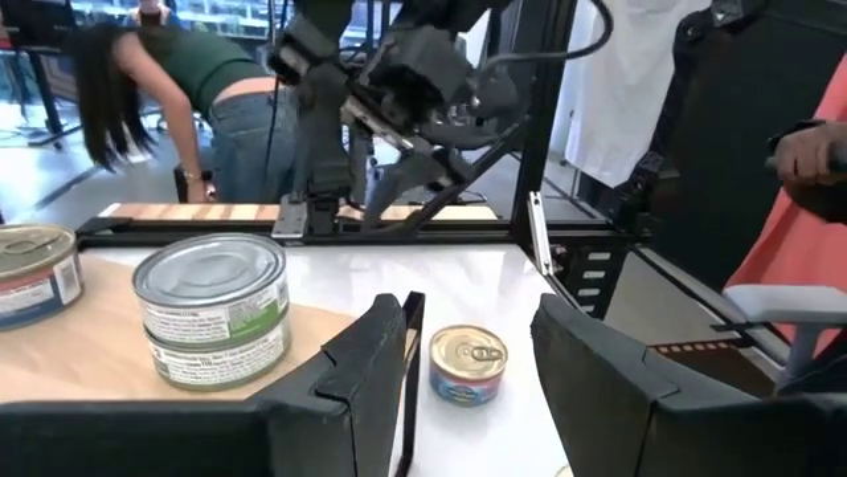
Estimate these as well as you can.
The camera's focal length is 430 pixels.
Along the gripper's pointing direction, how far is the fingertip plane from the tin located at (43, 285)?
16.5 cm.
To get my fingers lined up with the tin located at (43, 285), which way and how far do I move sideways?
Left: 27.3 cm.
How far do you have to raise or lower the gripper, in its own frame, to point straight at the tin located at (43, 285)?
Down: 7.1 cm.
